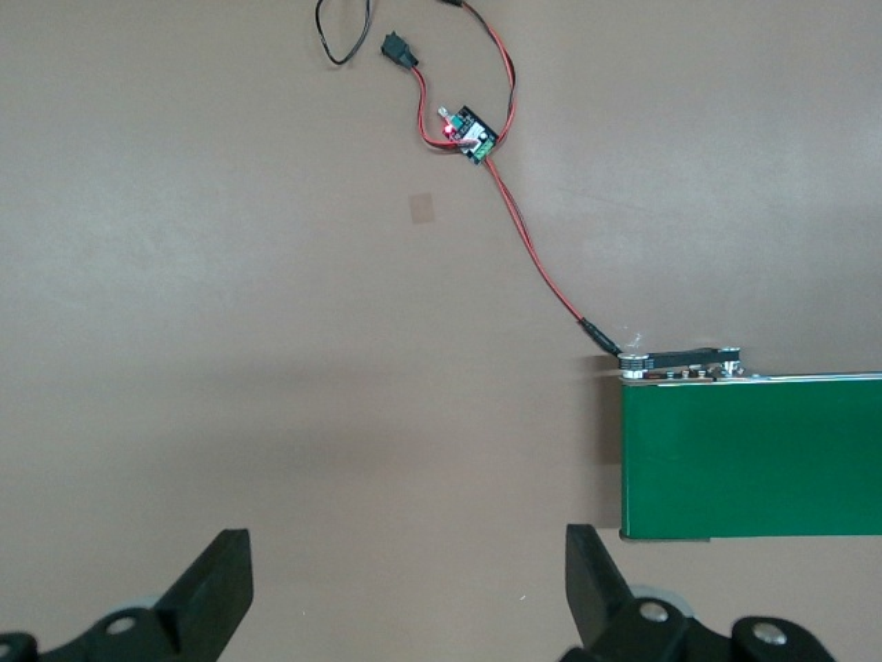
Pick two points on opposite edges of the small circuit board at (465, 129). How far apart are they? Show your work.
Actual size ≈ 6.5 cm
Edge pixels: (444, 108), (489, 153)
Size in the image = √((489 - 444)² + (153 - 108)²) = 64 px
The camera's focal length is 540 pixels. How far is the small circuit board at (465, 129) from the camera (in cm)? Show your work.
Depth = focal length × actual size / size in the image = 540 × 6.5 / 64 = 54.8 cm
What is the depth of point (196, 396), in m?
0.584
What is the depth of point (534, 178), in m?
0.541
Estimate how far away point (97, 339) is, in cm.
58.3
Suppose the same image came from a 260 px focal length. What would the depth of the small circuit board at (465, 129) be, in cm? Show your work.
Depth = focal length × actual size / size in the image = 260 × 6.5 / 64 = 26.4 cm
